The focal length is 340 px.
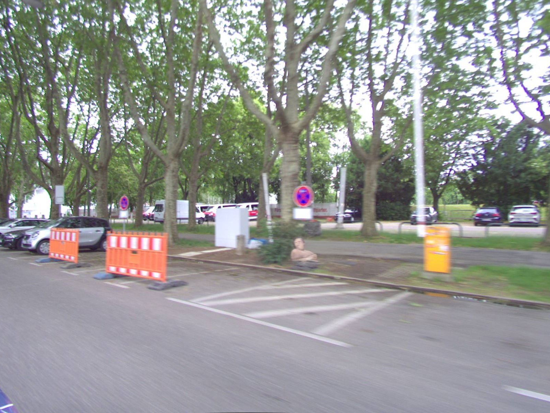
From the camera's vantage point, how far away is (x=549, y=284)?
7.69m

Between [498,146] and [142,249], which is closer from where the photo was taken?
[142,249]

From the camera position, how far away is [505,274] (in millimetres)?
8913

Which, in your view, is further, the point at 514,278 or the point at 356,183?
the point at 356,183

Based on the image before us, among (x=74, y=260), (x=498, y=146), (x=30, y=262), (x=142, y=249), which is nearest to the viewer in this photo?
(x=142, y=249)

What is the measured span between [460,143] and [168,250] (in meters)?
34.8

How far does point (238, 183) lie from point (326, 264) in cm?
4197

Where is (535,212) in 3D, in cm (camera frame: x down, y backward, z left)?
(45, -2589, -1845)

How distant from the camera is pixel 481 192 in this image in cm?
3202

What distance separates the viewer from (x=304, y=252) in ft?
35.9

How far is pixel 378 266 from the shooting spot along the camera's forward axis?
10.6 m

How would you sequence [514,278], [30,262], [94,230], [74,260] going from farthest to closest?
[94,230], [30,262], [74,260], [514,278]

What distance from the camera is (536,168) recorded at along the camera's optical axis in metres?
28.1

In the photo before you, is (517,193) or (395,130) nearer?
(395,130)

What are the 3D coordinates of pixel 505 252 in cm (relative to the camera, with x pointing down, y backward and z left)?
(155, -1241, -787)

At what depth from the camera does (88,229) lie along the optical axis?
1427cm

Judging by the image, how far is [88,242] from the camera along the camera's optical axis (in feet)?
46.8

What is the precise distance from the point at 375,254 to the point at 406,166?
84.8ft

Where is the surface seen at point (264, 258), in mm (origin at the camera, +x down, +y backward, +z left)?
(1670, -11252, 360)

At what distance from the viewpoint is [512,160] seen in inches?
1155

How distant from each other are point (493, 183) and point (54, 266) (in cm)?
3350

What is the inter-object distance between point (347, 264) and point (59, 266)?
28.8ft

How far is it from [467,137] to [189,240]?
96.6 feet
